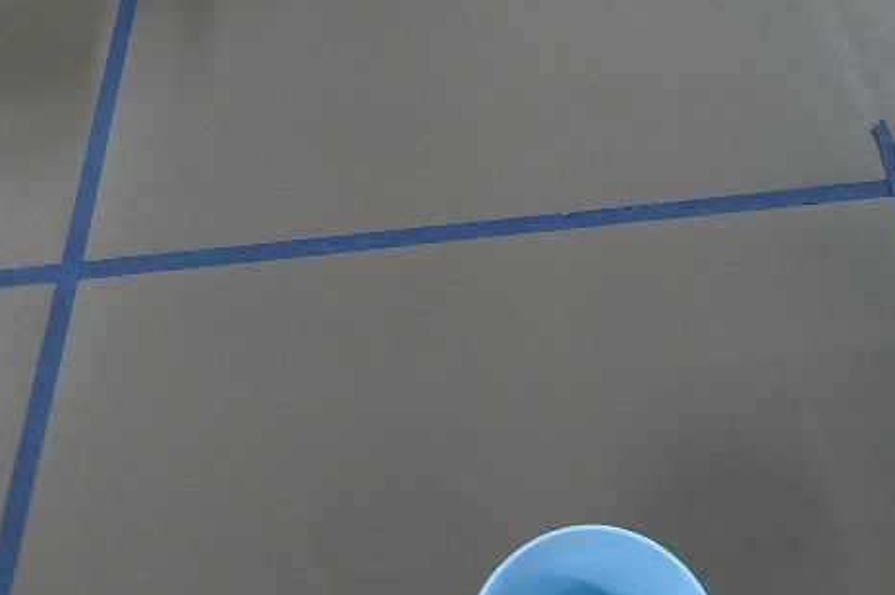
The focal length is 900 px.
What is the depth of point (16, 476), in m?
0.371
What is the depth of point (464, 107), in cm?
47.5
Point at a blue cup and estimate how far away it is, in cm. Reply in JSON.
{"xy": [584, 586], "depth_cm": 29.8}
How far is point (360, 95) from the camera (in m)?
0.481
